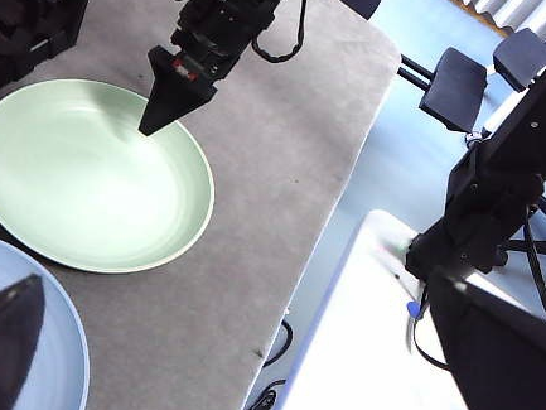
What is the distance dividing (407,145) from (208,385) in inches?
71.54

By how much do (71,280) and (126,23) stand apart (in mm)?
331

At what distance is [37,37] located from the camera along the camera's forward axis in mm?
514

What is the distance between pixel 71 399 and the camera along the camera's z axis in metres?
0.363

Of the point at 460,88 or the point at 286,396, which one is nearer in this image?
the point at 286,396

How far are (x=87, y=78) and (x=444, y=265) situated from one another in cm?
39.5

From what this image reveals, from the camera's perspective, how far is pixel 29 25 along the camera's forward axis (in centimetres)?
48.9

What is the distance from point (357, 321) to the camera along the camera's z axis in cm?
53.3

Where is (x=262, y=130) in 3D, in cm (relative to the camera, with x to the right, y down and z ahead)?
(-1.1, -8.2, 62.9)

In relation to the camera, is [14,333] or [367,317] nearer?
[14,333]

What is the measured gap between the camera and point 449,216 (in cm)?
55.7

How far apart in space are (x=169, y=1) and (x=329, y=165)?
28.4 cm

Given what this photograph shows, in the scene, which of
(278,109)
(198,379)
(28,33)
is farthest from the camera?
(278,109)

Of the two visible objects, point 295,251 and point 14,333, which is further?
point 295,251

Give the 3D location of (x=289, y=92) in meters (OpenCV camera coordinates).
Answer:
(0.020, -0.137, 0.694)

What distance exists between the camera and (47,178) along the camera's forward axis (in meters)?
0.465

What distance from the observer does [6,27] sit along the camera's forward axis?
1.665 feet

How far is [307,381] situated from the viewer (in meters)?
0.474

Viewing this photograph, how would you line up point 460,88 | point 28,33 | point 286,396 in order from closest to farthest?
point 286,396 < point 28,33 < point 460,88

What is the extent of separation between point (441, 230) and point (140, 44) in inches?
14.67

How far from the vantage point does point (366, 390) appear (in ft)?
1.625

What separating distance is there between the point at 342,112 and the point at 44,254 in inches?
16.80

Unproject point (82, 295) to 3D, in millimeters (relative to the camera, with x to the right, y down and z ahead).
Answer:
(-142, 68, 424)
